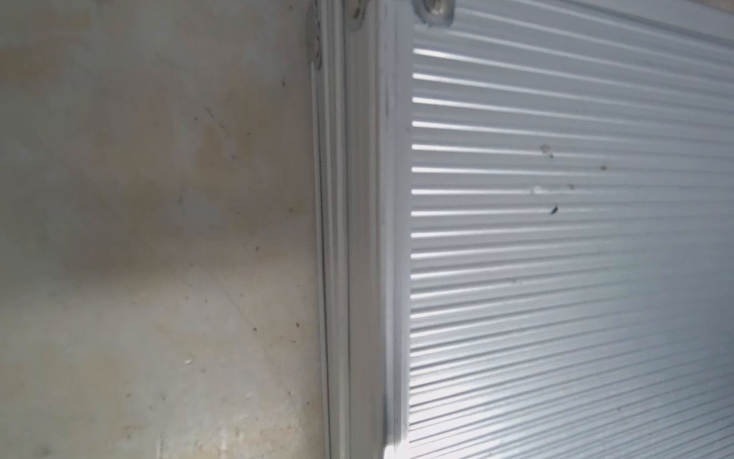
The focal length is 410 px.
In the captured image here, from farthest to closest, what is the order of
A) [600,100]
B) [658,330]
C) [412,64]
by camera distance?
[658,330] > [600,100] > [412,64]

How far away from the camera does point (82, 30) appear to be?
12.0 cm

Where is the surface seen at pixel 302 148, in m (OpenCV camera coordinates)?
(-0.022, -0.026, 0.145)

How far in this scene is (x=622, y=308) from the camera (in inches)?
5.21

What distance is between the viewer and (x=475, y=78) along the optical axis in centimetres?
10.2

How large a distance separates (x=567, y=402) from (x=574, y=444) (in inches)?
0.65

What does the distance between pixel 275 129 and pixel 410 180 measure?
0.062 meters

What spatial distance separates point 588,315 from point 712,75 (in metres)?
0.085

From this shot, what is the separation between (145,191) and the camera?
130mm

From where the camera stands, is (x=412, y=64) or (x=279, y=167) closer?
(x=412, y=64)

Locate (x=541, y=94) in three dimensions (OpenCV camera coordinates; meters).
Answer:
(0.047, -0.034, 0.109)

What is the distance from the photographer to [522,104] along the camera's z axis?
0.108 metres

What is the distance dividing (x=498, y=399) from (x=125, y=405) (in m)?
0.119

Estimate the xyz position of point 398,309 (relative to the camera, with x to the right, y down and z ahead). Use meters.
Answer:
(0.008, 0.019, 0.101)

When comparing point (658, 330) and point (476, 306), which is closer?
point (476, 306)

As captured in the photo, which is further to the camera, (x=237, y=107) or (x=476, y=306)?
(x=237, y=107)

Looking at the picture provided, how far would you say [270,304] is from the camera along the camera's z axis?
0.487ft

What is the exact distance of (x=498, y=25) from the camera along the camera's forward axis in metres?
0.102

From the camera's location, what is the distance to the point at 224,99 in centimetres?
13.4

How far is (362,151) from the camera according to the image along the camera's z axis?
0.102 metres

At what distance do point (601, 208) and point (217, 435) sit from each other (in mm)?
148

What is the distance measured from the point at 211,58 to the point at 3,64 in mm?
50

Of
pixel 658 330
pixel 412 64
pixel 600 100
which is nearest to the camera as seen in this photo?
pixel 412 64
